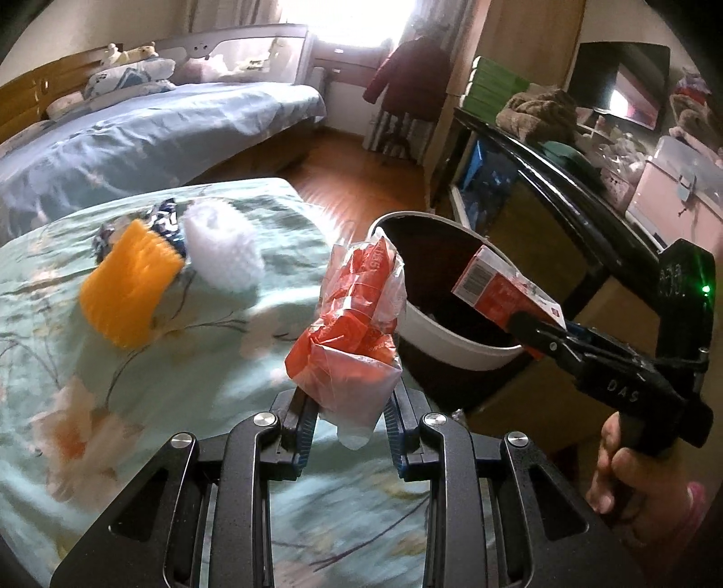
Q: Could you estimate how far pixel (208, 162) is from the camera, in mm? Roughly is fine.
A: Approximately 686 millimetres
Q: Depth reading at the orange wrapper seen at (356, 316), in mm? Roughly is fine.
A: Approximately 94 millimetres
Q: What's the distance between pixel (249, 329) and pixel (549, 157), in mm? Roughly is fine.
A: Approximately 857 millimetres
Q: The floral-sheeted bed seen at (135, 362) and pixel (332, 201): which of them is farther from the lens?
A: Pixel (332, 201)
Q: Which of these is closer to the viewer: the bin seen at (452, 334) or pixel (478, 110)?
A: The bin seen at (452, 334)
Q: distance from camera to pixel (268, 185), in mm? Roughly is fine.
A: Approximately 346 millimetres
